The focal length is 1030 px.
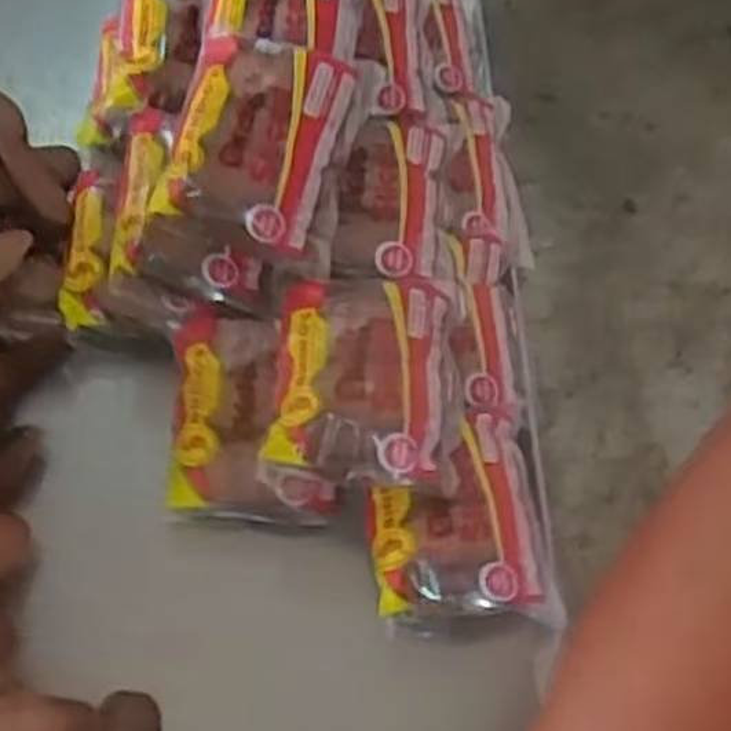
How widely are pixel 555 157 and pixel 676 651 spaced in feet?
5.168

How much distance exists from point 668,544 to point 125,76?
0.472 m

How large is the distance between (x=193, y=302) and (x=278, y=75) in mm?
150

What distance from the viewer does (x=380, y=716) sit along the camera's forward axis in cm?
58.2

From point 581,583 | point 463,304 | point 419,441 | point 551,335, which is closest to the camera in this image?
point 419,441

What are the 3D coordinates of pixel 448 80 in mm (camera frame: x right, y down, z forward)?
(62, -214, 781)

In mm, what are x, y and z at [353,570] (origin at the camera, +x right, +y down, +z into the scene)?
(-8, 127, 640)

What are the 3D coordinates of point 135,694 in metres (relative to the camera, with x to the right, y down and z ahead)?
(-0.129, 0.185, 0.577)

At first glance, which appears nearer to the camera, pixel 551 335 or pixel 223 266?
pixel 223 266

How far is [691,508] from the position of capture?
43.2 cm

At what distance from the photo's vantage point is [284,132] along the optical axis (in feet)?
2.094

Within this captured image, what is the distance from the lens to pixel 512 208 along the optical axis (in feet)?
2.442

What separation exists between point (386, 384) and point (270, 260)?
0.365ft

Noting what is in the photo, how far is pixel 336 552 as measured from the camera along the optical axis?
25.38 inches

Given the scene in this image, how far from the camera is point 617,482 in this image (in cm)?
153.5

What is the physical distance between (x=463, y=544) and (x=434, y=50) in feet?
1.307

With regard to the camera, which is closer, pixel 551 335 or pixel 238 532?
pixel 238 532

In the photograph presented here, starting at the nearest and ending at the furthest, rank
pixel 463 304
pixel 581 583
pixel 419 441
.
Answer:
pixel 419 441 < pixel 463 304 < pixel 581 583

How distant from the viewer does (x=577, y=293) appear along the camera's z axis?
5.725 feet

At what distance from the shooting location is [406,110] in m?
0.719

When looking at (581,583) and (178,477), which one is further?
(581,583)

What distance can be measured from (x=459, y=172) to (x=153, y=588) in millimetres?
346

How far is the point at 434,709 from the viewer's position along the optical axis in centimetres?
58.6
